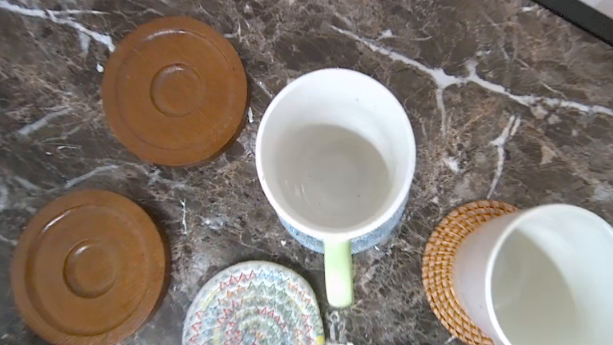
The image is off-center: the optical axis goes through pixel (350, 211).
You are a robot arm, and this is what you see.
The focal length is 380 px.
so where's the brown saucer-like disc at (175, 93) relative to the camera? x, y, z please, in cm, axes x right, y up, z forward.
(-13.9, 8.4, 29.9)

